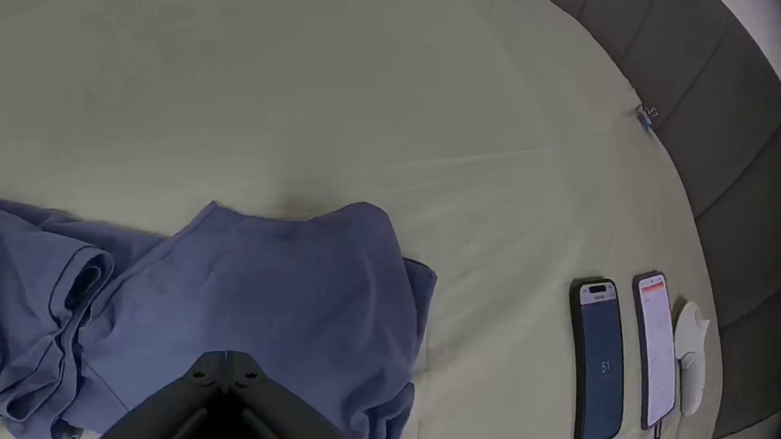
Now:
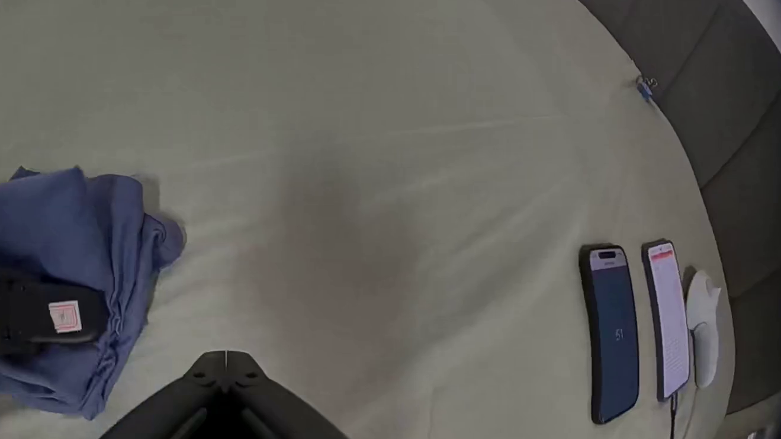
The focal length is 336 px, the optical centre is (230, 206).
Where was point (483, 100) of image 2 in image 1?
[484, 128]
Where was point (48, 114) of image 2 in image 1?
[48, 125]
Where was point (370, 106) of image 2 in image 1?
[371, 132]
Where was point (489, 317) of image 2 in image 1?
[479, 348]
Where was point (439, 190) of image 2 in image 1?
[436, 220]
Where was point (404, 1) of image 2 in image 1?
[409, 23]
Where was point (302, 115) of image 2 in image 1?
[303, 139]
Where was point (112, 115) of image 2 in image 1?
[113, 130]
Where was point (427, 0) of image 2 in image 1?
[432, 23]
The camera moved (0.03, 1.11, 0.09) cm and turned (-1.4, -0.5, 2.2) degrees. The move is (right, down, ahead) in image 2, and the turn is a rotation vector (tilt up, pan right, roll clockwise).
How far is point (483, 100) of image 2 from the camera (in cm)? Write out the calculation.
Match in image 1: (484, 128)
Lens distortion: too large to triangulate
Estimated depth: about 25.5 cm
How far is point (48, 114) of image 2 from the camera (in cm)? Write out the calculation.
Match in image 1: (48, 125)
Lens distortion: too large to triangulate
Estimated depth: about 31.1 cm
